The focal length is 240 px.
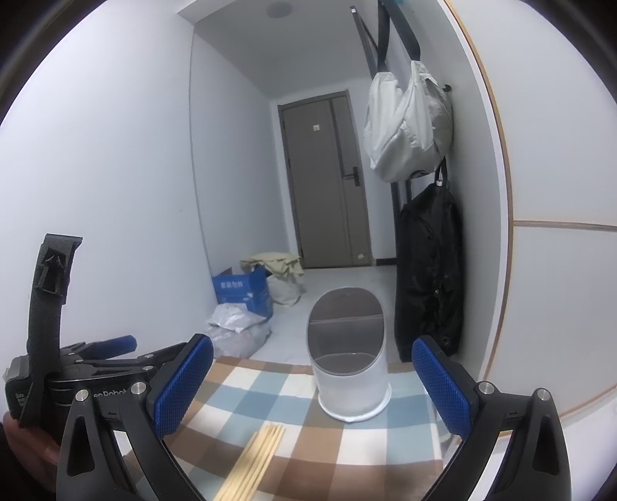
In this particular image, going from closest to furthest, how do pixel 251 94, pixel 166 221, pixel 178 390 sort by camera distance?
pixel 178 390
pixel 166 221
pixel 251 94

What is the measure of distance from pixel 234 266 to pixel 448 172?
149.3 cm

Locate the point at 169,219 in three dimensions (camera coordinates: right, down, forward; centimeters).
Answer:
(-77.0, -26.1, 108.4)

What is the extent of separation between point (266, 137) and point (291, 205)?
31.83 inches

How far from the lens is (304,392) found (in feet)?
1.210

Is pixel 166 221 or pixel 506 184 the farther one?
pixel 166 221

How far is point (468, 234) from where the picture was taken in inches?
16.48

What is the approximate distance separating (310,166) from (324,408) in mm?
2471

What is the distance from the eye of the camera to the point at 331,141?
7.451ft

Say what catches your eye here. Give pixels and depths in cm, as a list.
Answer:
- holder (349, 355): 28.7 cm
- chopsticks (257, 463): 22.7 cm

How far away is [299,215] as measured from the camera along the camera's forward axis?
102.12 inches

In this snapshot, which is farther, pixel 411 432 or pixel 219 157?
pixel 219 157

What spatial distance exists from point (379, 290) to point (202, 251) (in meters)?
1.309

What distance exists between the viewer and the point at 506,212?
259 millimetres

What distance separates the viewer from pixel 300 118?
7.449ft

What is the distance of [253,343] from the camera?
117.9 cm

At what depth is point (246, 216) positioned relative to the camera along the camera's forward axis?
6.010 ft

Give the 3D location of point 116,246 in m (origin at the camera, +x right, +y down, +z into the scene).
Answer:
(-0.864, -0.098, 0.778)
